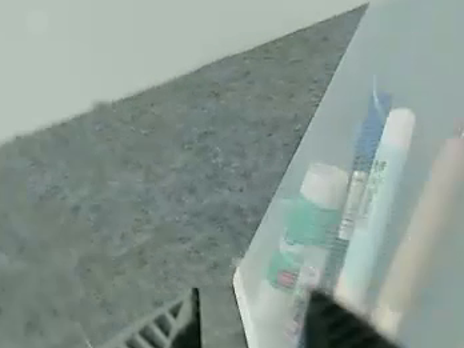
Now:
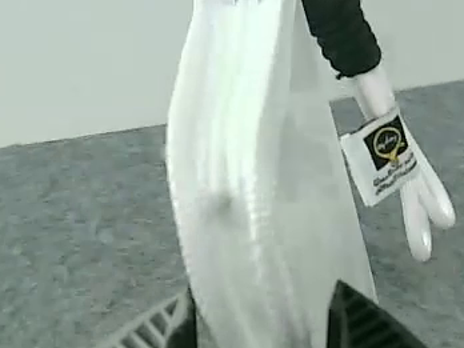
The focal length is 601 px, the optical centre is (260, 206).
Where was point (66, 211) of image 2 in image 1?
out of view
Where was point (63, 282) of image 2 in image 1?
out of view
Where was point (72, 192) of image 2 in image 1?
out of view
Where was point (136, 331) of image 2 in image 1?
on the gripper
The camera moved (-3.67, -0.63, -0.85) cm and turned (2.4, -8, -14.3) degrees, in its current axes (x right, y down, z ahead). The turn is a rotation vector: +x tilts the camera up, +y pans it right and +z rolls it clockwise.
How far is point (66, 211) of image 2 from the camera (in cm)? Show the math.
Match in image 1: out of view, so can't triangulate
Estimated depth ≈ 40.8 cm
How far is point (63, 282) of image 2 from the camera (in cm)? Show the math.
Match in image 1: out of view, so can't triangulate
Estimated depth ≈ 35.7 cm
